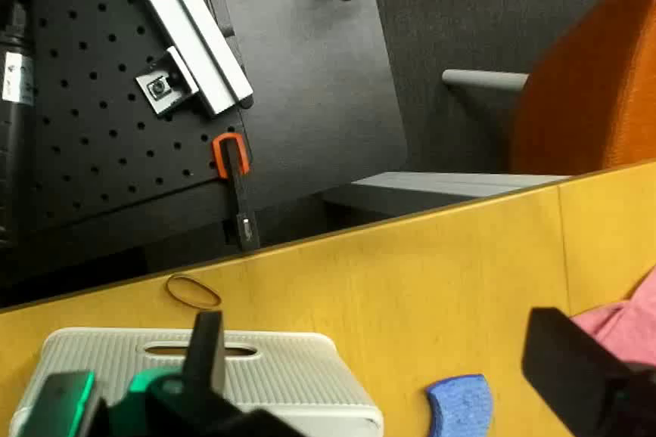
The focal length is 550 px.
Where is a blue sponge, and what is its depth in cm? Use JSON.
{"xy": [460, 411], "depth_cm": 59.9}
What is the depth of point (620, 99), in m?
0.72
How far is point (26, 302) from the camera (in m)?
0.54
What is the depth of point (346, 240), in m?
0.56
